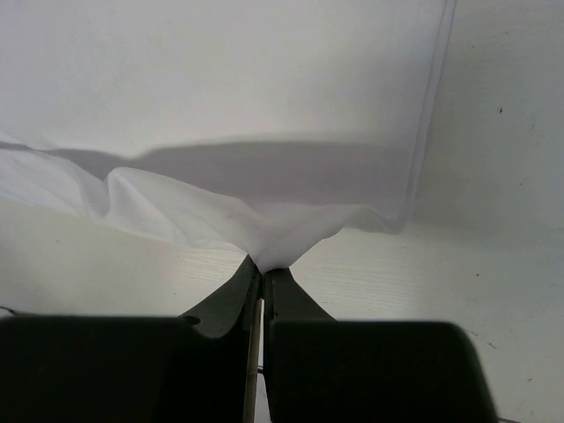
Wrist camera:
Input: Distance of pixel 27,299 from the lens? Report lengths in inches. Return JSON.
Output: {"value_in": 22.0}
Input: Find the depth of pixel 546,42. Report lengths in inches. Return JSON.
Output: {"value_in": 5.3}
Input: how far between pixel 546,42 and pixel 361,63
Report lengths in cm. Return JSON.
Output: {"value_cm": 7.2}
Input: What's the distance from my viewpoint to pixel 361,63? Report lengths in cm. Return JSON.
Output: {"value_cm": 16.0}
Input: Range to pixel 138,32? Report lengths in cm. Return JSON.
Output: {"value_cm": 18.4}
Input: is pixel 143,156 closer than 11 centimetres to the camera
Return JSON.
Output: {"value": false}
